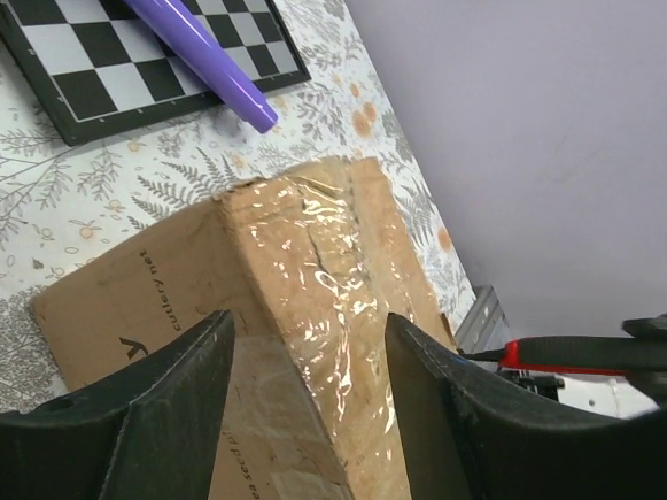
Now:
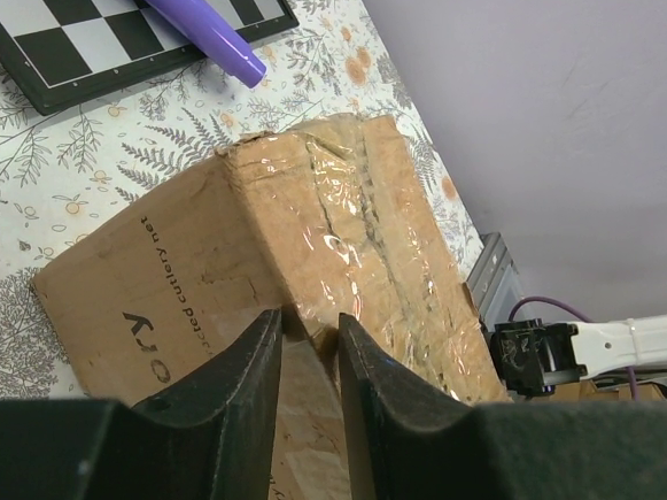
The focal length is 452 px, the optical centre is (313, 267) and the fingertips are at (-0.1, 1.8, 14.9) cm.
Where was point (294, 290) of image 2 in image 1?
[281, 324]
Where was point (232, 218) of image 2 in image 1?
[225, 257]
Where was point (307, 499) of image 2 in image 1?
out of view
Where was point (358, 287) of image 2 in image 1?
[346, 319]
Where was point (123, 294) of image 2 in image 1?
[120, 320]
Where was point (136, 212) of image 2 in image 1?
[136, 245]
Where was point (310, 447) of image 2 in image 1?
[295, 469]
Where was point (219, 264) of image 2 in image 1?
[212, 298]
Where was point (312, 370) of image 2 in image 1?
[297, 397]
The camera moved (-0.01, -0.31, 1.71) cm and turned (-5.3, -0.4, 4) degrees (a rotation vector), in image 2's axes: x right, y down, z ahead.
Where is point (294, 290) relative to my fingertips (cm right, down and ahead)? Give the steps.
Same point in image 1: (281, 324)
Lens distortion: small
With the camera's turn undone = (281, 324) rotated by (5.3, 0.4, -4) degrees = (287, 284)
Disparity in x = 287 - 294 = -7 px, too small to triangulate
Depth by eye ≈ 14.6 cm
Right of the camera = (x - centre x) * depth / focal length = (294 - 313) * 14.6 / 452 = -0.6 cm
Down from the camera = (y - centre y) * depth / focal length = (290 - 267) * 14.6 / 452 = 0.7 cm
Offset = (right, down, depth) - fingertips = (-0.6, 0.7, 14.6) - (-0.1, 1.8, 14.9) = (-0.5, -1.1, -0.3) cm
If I closed now, would that point be between the fingertips? maybe
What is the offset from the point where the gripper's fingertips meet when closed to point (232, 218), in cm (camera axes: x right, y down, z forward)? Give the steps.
Same point in image 1: (225, 257)
Lens distortion: small
With the camera's turn undone = (225, 257) rotated by (5.3, 0.4, -4) degrees = (226, 221)
Disparity in x = 226 - 232 = -6 px, too small to triangulate
Depth by eye ≈ 14.8 cm
Right of the camera = (x - centre x) * depth / focal length = (232 - 313) * 14.8 / 452 = -2.7 cm
Down from the camera = (y - centre y) * depth / focal length = (218 - 267) * 14.8 / 452 = -1.6 cm
Offset = (right, down, depth) - fingertips = (-2.7, -1.6, 14.8) - (-0.1, 1.8, 14.9) = (-2.6, -3.4, -0.1) cm
If I closed now, would that point be between the fingertips? no
